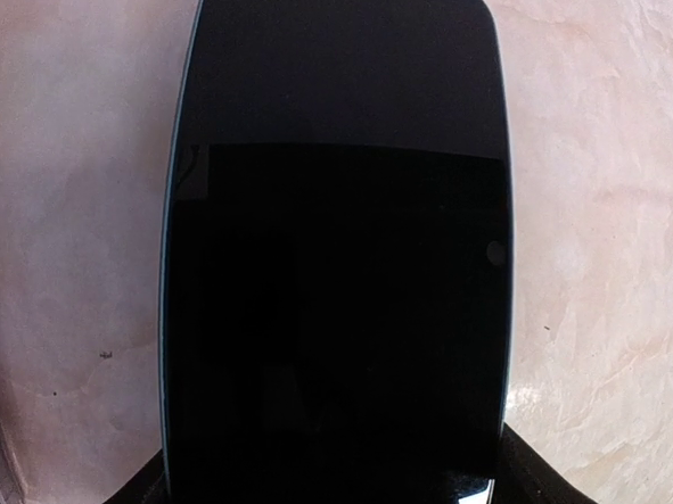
Identify whichever of the point at (x=11, y=389) and the point at (x=664, y=246) lies farther from the camera. point at (x=664, y=246)
Identify whichever of the point at (x=479, y=376) and the point at (x=526, y=0) lies farther from the camera. point at (x=526, y=0)
Identify whichever of the point at (x=528, y=308) and the point at (x=92, y=69) lies farther from the camera. point at (x=528, y=308)
What's the depth of the point at (x=170, y=501) in this frame, in m? Round it. Just the number. 0.06
